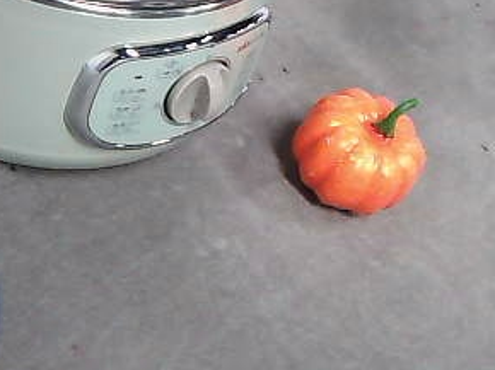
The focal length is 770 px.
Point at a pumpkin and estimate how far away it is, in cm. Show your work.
Location: (361, 156)
Edges: (294, 138), (423, 163)
Span in the image = √((423 - 294)² + (163 - 138)²) = 131 px
Real span ≈ 8.5 cm
Distance = focal length · real span / span in the image = 770 · 8.5 / 131 = 50.0 cm
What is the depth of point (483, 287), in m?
0.50
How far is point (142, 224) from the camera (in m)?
0.45
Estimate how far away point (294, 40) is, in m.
0.59
